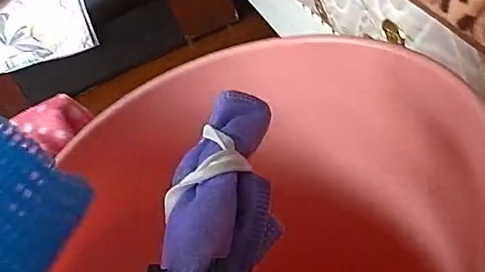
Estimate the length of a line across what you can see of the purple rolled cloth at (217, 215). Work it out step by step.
Physical span ~ 3.4 cm
Endpoints: (165, 212), (274, 219)
Span in the image = sqrt((274 - 165)**2 + (219 - 212)**2) = 109 px
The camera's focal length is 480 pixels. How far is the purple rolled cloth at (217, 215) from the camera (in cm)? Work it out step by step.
Distance = focal length * physical span / span in the image = 480 * 3.4 / 109 = 15.0 cm
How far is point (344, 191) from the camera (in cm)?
30.0
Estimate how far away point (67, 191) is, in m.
0.179
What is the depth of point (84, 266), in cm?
25.0
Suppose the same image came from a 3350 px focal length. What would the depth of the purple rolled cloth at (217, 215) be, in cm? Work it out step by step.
Distance = focal length * physical span / span in the image = 3350 * 3.4 / 109 = 104.5 cm
